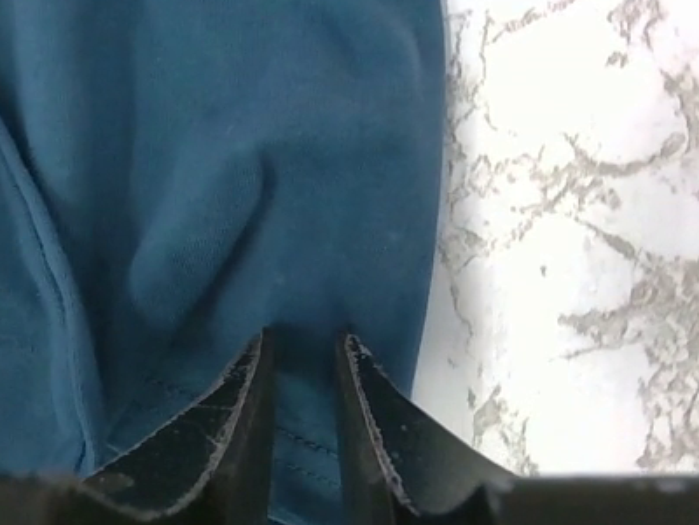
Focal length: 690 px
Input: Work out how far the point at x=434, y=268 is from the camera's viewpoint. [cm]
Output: Close to 15 cm.
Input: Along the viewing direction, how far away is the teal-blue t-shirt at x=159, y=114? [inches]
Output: It's about 6 in away.
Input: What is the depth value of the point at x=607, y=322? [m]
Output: I'd say 0.15 m.
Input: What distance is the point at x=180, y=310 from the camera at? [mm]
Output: Somewhere near 148 mm.
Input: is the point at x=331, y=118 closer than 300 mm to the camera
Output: yes
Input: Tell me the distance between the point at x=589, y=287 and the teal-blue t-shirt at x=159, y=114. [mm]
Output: Estimated: 101 mm.
